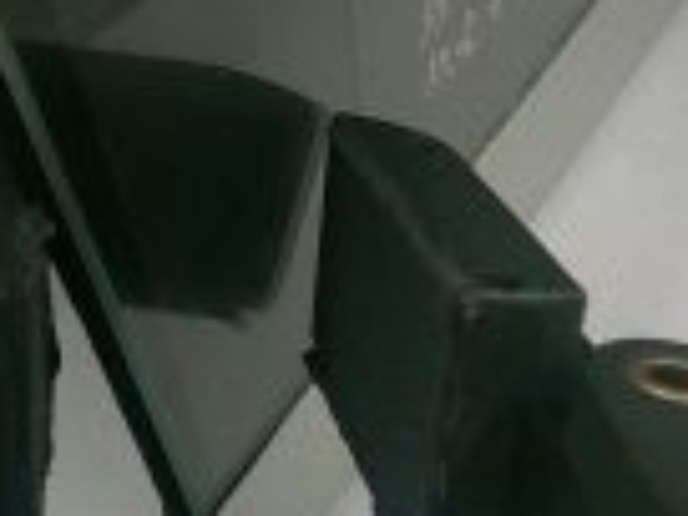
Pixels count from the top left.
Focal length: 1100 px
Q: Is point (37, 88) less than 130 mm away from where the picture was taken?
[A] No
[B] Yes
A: [B] Yes
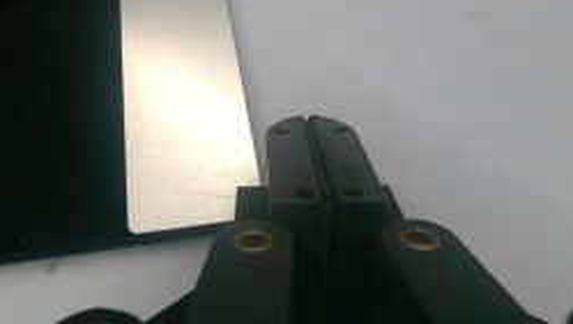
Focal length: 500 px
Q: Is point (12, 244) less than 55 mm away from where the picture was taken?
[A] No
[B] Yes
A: [A] No
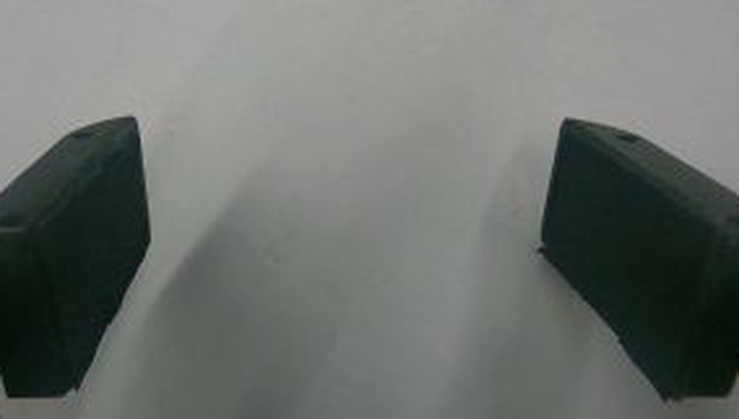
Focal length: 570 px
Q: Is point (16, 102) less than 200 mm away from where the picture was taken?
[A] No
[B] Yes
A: [B] Yes
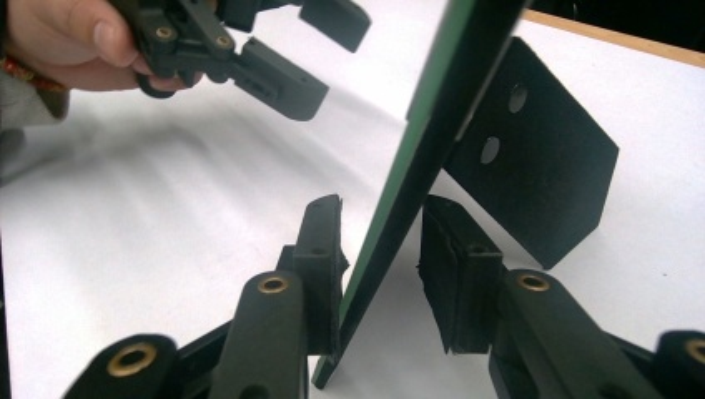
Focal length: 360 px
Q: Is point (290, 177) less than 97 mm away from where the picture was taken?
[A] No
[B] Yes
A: [A] No
